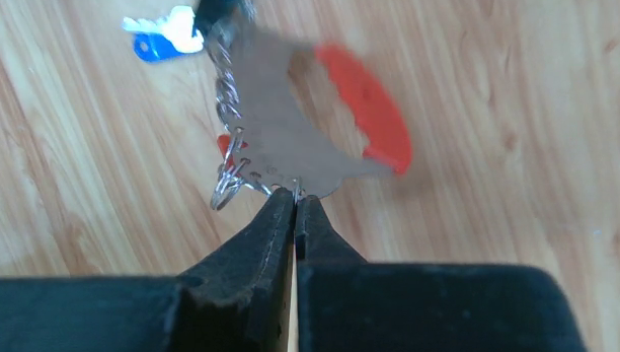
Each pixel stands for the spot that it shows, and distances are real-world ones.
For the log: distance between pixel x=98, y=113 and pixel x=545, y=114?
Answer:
0.290 m
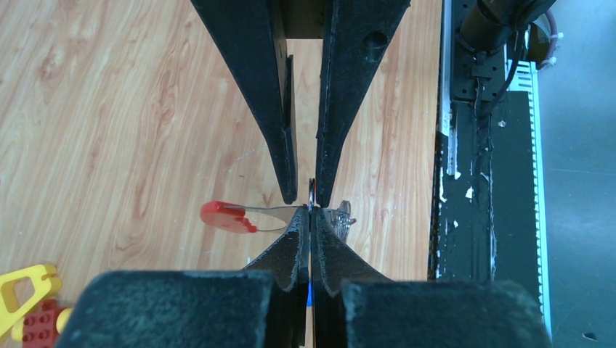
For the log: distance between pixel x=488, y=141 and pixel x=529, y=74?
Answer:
0.124 m
